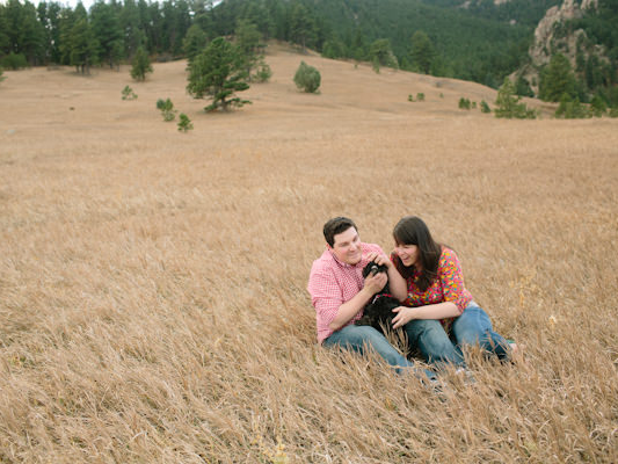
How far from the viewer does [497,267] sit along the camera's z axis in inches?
184

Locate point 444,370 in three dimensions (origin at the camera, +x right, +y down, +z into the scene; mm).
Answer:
(952, 972, 2817)

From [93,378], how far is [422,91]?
67598 mm

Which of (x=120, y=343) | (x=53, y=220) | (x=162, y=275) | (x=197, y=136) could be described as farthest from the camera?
(x=197, y=136)

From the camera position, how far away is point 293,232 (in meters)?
6.59

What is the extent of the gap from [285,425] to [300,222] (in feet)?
15.9

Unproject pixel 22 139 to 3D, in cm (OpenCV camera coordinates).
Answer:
(-1604, -517, 2252)

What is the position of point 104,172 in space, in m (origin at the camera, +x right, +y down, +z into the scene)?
(-6.57, -1.92, 12.94)

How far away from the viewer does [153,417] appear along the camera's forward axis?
104 inches

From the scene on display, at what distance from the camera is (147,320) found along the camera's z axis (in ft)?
13.0

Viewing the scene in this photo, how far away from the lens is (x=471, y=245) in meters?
5.52

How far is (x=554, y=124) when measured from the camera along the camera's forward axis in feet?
77.9

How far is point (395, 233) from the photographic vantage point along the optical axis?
131 inches

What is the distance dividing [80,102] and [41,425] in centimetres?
4952

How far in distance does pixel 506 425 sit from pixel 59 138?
26.4 metres

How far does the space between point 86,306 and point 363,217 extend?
15.1ft

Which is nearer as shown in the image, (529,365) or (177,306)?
(529,365)

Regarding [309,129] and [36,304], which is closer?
[36,304]

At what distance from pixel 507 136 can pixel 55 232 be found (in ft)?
59.7

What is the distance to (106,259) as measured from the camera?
227 inches

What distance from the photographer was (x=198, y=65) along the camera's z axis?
38.8 meters

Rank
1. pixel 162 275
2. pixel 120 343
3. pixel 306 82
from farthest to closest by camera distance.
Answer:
pixel 306 82
pixel 162 275
pixel 120 343

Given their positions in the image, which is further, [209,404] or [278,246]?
[278,246]
